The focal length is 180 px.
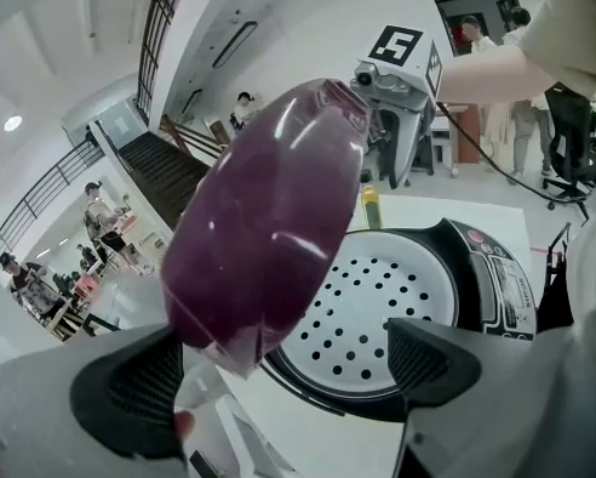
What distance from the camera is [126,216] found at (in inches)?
78.02

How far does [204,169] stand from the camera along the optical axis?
3.39 m

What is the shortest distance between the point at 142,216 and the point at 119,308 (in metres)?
1.52

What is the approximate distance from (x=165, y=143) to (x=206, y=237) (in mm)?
5106

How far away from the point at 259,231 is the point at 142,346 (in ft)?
0.23

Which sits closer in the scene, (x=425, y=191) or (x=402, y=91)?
(x=402, y=91)

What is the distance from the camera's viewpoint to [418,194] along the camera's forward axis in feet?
5.58

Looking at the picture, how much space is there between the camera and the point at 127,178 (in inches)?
63.62

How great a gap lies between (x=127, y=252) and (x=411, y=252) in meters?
3.36

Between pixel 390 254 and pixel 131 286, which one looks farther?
pixel 131 286

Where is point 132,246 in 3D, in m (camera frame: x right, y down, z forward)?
(-2.471, 0.136, 2.125)

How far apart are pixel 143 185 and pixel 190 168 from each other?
1791 millimetres

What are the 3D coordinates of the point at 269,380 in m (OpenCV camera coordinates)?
(-0.057, 0.312, 0.342)

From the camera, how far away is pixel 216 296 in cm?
6.7

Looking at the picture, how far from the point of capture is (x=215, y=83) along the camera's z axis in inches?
112.49

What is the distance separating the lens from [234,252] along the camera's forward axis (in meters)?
0.07

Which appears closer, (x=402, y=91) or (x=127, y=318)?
(x=402, y=91)

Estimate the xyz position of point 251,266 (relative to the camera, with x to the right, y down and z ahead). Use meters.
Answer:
(-0.018, 0.011, 0.068)

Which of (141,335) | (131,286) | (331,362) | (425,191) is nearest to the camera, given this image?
(141,335)

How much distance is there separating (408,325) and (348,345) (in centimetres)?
15.1

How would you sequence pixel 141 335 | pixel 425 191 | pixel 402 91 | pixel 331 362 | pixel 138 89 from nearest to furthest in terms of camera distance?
pixel 141 335 < pixel 402 91 < pixel 331 362 < pixel 425 191 < pixel 138 89

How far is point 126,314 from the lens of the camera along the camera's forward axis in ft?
5.86

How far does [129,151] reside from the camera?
3.08 metres
